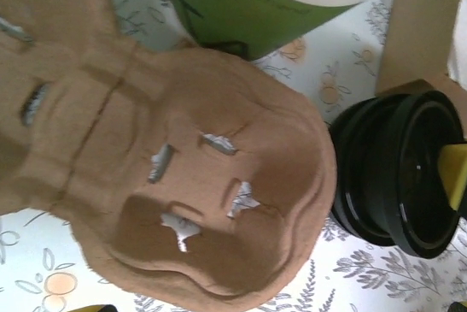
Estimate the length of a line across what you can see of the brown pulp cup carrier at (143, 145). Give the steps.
True size ≈ 9.2 cm
Edges: (87, 261), (192, 48)
Apparent size = √((192 − 87)² + (261 − 48)²) = 237 px
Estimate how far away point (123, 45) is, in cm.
12.3
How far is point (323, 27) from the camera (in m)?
0.211
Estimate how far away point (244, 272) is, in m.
0.165
